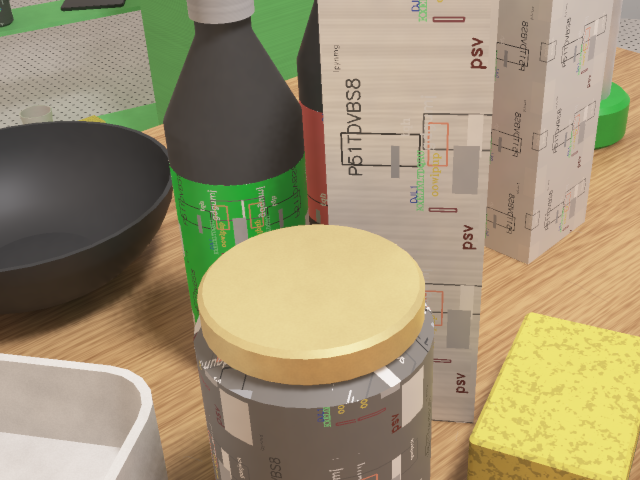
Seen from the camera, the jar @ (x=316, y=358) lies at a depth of 29 cm.
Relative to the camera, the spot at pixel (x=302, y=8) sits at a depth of 152 cm.
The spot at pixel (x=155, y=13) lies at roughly 167 cm from the camera.
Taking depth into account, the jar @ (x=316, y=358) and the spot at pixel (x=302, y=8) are 131 cm apart.
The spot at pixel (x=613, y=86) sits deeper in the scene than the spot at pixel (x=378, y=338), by 42 cm.
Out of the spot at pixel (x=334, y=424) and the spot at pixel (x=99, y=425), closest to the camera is the spot at pixel (x=334, y=424).
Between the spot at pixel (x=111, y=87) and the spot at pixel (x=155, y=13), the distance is 89 cm.
